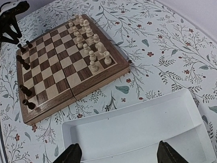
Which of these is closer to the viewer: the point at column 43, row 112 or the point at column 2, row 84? the point at column 43, row 112
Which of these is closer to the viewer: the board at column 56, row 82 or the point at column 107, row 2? the board at column 56, row 82
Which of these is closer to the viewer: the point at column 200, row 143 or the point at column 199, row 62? the point at column 200, row 143
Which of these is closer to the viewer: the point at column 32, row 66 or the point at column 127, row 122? the point at column 127, row 122
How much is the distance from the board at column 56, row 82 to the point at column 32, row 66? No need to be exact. ~113 millimetres
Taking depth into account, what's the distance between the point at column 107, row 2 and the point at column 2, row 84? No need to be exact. ~514 millimetres
